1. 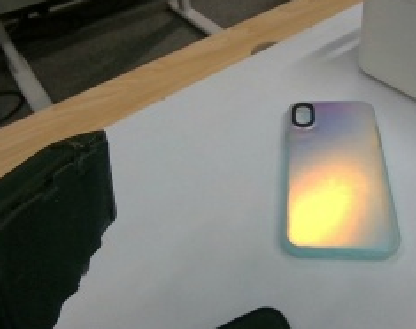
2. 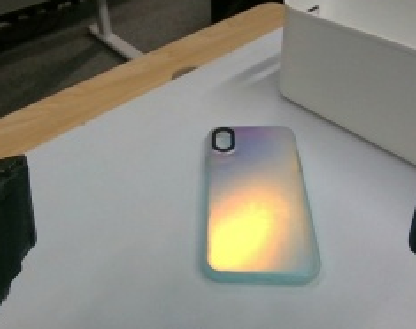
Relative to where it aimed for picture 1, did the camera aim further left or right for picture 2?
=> Right
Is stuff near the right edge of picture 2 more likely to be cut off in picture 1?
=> Yes
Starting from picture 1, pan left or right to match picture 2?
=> Right
